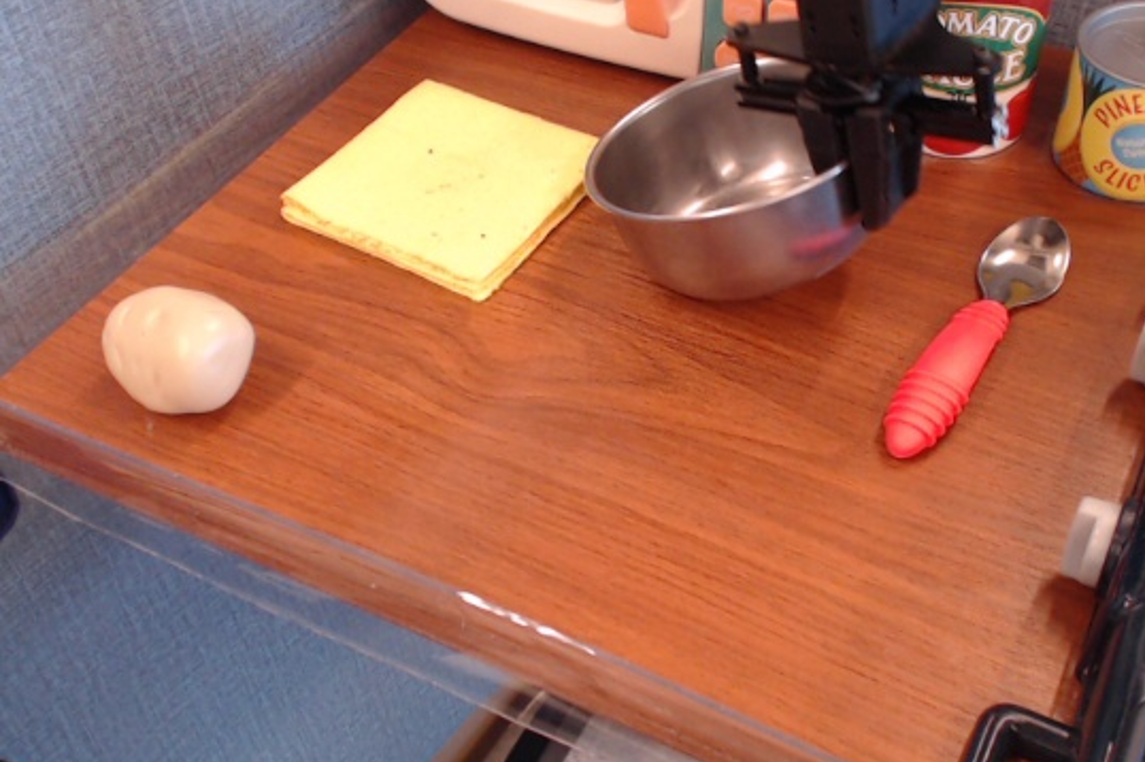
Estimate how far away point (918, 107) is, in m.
0.43
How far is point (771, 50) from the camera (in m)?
0.44
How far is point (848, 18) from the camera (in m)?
0.41
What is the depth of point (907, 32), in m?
0.43
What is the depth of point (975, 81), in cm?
40.9
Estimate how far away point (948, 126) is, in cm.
42.4
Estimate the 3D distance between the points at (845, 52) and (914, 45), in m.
0.02
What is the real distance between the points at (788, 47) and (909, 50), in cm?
4.3
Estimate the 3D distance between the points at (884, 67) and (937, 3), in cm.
4.1
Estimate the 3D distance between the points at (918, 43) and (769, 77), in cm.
6.2
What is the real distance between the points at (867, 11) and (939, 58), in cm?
2.9
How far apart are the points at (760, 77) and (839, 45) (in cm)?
5.1
